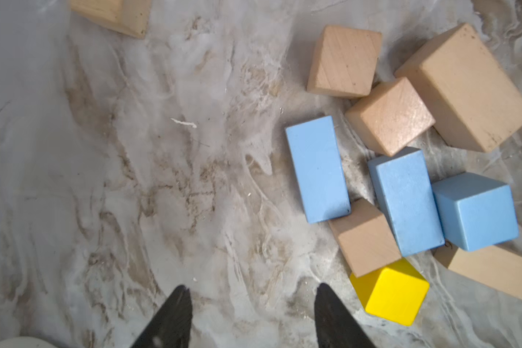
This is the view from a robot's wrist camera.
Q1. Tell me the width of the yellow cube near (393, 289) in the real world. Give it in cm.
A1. ~4.0 cm

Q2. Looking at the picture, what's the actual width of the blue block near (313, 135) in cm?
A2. ~2.8 cm

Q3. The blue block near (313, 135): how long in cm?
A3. ~6.0 cm

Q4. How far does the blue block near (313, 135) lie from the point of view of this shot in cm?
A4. ~15.1 cm

